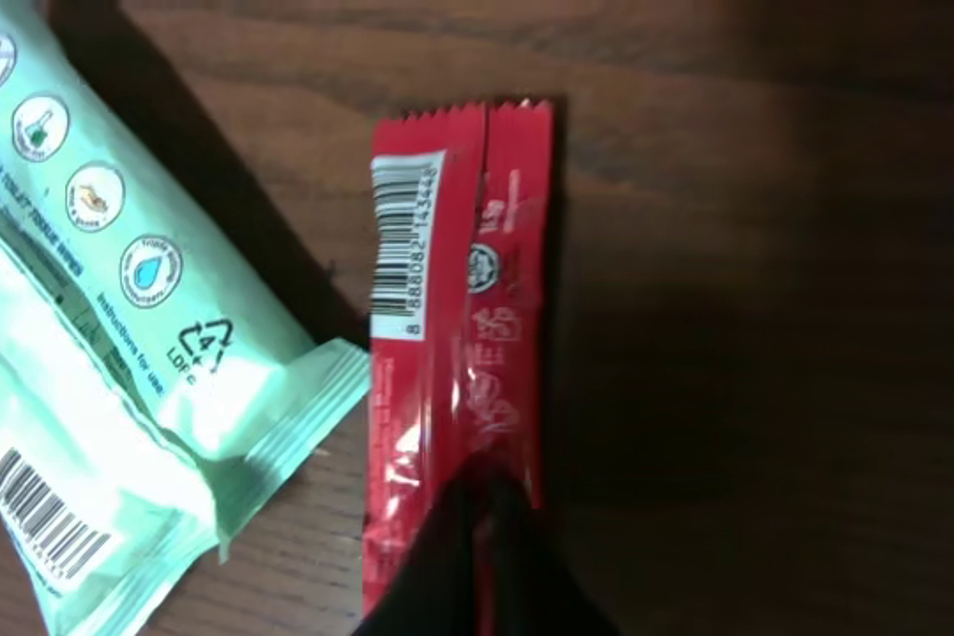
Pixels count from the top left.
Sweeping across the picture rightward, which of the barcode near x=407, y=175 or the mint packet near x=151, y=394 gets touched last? The barcode
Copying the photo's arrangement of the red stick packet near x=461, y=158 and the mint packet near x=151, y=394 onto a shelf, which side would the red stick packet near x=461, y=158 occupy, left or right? Right
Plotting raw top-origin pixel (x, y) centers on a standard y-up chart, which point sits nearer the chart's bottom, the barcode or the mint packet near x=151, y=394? The barcode
